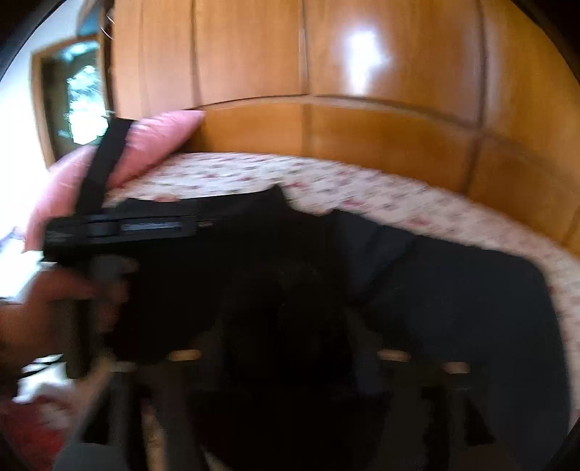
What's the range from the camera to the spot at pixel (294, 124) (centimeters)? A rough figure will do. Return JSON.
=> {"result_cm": 49}
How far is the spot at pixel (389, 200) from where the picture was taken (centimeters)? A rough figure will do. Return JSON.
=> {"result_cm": 30}
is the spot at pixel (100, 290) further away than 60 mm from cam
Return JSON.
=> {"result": true}
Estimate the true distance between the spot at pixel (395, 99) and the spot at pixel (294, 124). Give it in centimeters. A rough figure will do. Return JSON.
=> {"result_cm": 26}
